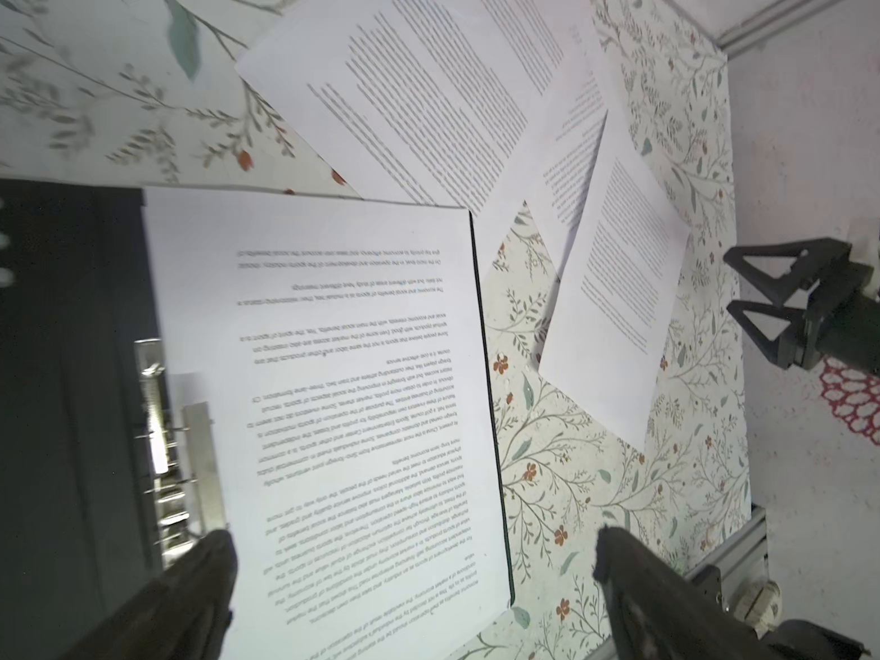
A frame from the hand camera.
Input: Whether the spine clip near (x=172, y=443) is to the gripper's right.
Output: no
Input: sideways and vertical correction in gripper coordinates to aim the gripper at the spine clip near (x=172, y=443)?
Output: 4.9 in to the left and 1.7 in down
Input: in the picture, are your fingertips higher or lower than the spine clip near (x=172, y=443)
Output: lower
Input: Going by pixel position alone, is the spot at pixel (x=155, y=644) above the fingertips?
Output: no
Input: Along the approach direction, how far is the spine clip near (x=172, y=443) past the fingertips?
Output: 3.4 in
